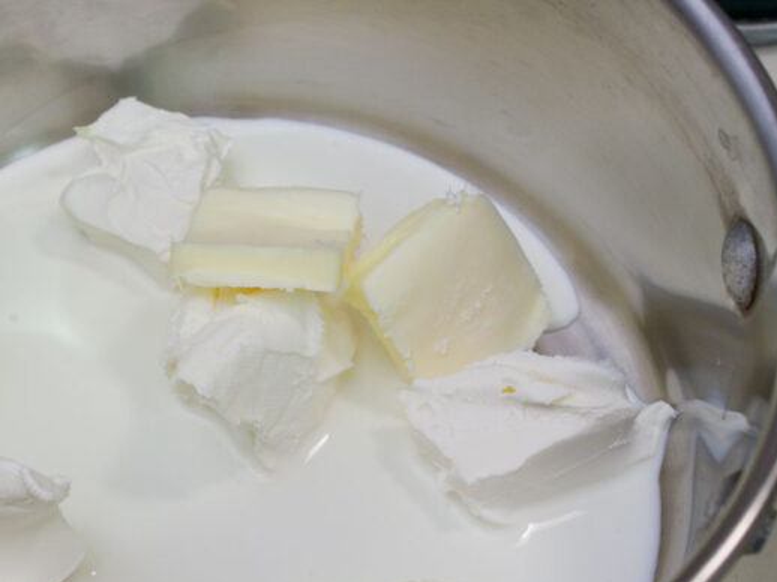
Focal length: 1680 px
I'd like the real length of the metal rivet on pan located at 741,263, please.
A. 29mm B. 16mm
B
